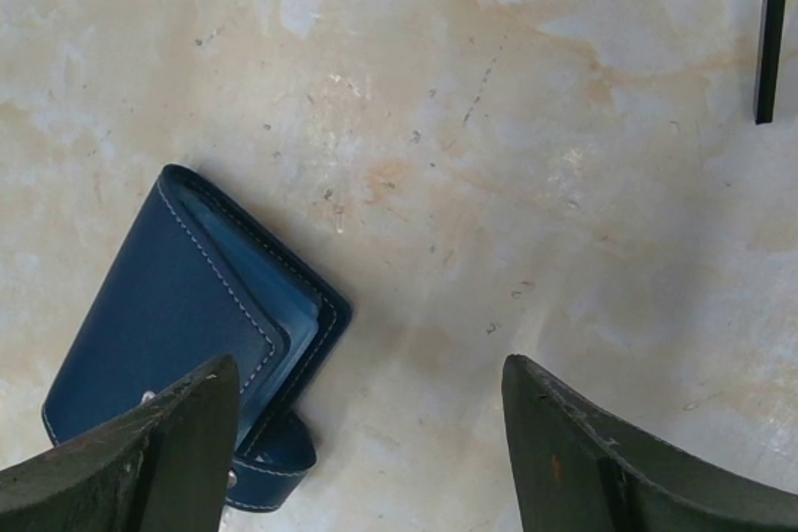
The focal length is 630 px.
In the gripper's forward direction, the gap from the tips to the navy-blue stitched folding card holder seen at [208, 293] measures 3.0 cm.
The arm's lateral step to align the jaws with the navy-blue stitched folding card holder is 4.6 cm to the left.
